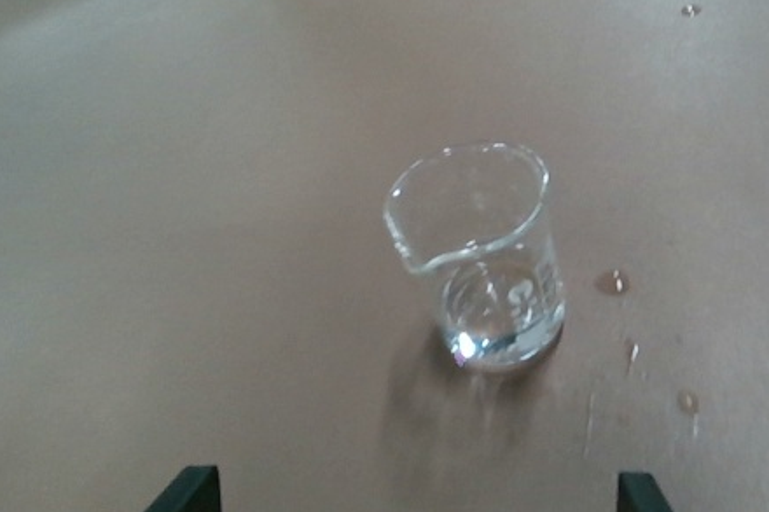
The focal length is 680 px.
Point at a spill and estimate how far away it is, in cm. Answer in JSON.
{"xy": [614, 283], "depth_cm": 23.4}
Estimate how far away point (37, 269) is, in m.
0.31
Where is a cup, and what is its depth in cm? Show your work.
Pixel: (467, 208)
Edges: (405, 268), (552, 248)
Apparent span = √((552 - 405)² + (268 - 248)²) = 148 px
Actual span ≈ 5.5 cm
Distance = focal length × actual span / apparent span = 680 × 5.5 / 148 = 25.3 cm
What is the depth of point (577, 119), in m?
0.30
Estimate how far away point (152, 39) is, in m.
0.46
